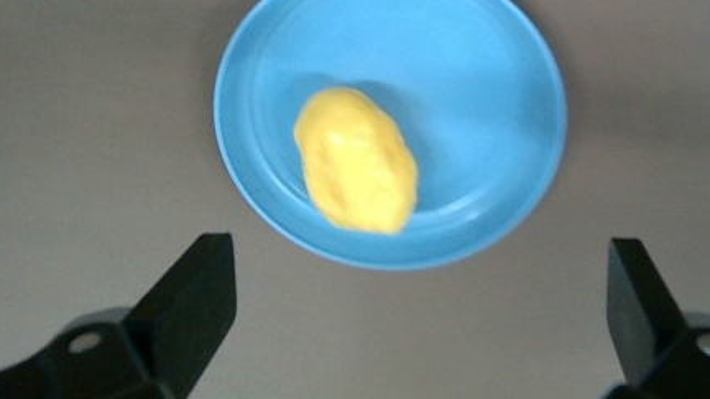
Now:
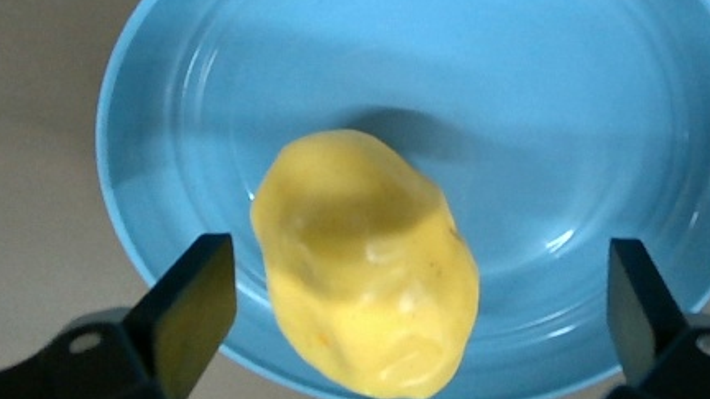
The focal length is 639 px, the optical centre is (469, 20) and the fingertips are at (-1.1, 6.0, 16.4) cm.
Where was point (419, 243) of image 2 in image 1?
[381, 139]
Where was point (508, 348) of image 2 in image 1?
[446, 228]
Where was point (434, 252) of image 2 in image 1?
[389, 146]
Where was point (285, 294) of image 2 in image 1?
[313, 171]
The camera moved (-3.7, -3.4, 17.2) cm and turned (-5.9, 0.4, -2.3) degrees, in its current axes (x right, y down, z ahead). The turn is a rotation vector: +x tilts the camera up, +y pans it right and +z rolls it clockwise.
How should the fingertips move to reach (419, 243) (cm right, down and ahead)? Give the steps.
Match in image 1: (381, 139)
Lens distortion: small
Corrected for the turn = (381, 139) rotated by (5.9, -0.4, 2.3) degrees = (374, 68)
Parallax in y = 68 − 243 = -175 px
Pixels from centre = 68 − 20 = 48 px
Depth = (focal length × move down − pixels from centre × move ahead) / parallax = (639 × (-3.4) − 48 × 17.2) / (-175) = (-2172.6 − 825.6) / (-175) = -2998.2 / (-175) = 17.1 cm
Right of the camera = (x − centre x) × depth / focal length = (419 − 469) × 17.1 / 639 = -1.3 cm
Down from the camera = (y − centre y) × depth / focal length = (243 − 20) × 17.1 / 639 = 6.0 cm
Offset = (right, down, depth) − fingertips = (-1.3, 6.0, 17.1) − (-1.1, 6.0, 16.4) = (-0.2, 0.0, 0.7) cm
Is that point where the fingertips would close? maybe
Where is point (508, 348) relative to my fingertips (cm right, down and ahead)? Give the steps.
Match in image 1: (446, 228)
Lens distortion: small
Corrected for the turn = (446, 228) rotated by (5.9, -0.4, 2.3) degrees = (435, 156)
Parallax in y = 156 − 348 = -192 px
Pixels from centre = 156 − 20 = 136 px
Depth = (focal length × move down − pixels from centre × move ahead) / parallax = (639 × (-3.4) − 136 × 17.2) / (-192) = (-2172.6 − 2339.2) / (-192) = -4511.8 / (-192) = 23.5 cm
Right of the camera ≈ 1.5 cm
Down from the camera ≈ 12.2 cm
Offset = (right, down, depth) − fingertips = (1.5, 12.2, 23.5) − (-1.1, 6.0, 16.4) = (2.6, 6.2, 7.1) cm
Is that point where the fingertips would close? no
